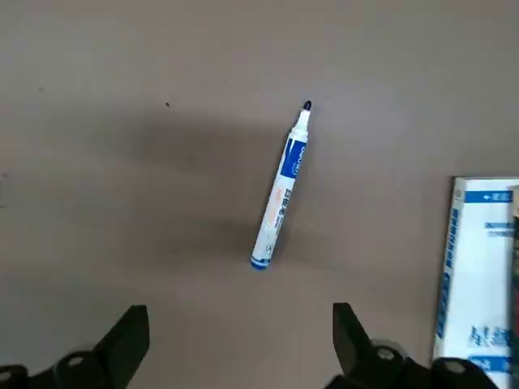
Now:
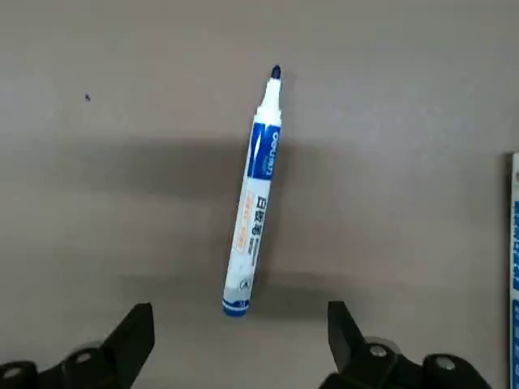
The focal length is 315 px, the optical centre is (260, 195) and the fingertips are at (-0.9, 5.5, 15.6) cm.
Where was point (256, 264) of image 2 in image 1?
[278, 233]
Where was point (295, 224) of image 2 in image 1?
[308, 209]
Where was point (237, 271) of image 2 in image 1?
[265, 238]
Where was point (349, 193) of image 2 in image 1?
[348, 193]
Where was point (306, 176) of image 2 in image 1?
[320, 178]
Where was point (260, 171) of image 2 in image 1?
[289, 172]
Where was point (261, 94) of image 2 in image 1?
[295, 119]
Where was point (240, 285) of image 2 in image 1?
[266, 248]
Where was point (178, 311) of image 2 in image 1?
[217, 263]
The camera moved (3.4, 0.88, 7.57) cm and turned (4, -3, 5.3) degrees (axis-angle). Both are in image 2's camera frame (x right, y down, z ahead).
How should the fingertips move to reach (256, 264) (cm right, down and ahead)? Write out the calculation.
Match in image 1: (278, 233)
Lens distortion: small
With the camera's turn undone = (278, 233) rotated by (-4, 3, -5.3) degrees = (299, 253)
Parallax in x = 299 - 256 = 43 px
Pixels from centre = 299 - 260 = 39 px
Depth = (focal length · move right - pixels from centre · move ahead) / parallax = (315 · 3.4 - 39 · 7.57) / 43 = (1071 - 295.23) / 43 = 775.77 / 43 = 18.0 cm
Right of the camera = (x - centre x) · depth / focal length = (256 - 260) · 18.0 / 315 = -0.2 cm
Down from the camera = (y - centre y) · depth / focal length = (264 - 195) · 18.0 / 315 = 3.9 cm
From the fingertips = (right, down, depth) - fingertips = (-0.2, 3.9, 18.0) - (-0.9, 5.5, 15.6) = (0.7, -1.6, 2.4) cm
Would closing now pinch that exact spot? no
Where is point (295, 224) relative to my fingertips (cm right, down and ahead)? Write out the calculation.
Match in image 1: (308, 209)
Lens distortion: small
With the camera's turn undone = (308, 209) rotated by (-4, 3, -5.3) degrees = (327, 226)
Parallax in x = 327 - 295 = 32 px
Pixels from centre = 327 - 260 = 67 px
Depth = (focal length · move right - pixels from centre · move ahead) / parallax = (315 · 3.4 - 67 · 7.57) / 32 = (1071 - 507.19) / 32 = 563.81 / 32 = 17.6 cm
Right of the camera = (x - centre x) · depth / focal length = (295 - 260) · 17.6 / 315 = 2.0 cm
Down from the camera = (y - centre y) · depth / focal length = (224 - 195) · 17.6 / 315 = 1.6 cm
From the fingertips = (right, down, depth) - fingertips = (2.0, 1.6, 17.6) - (-0.9, 5.5, 15.6) = (2.9, -3.9, 2.0) cm
Would closing now pinch that exact spot? no
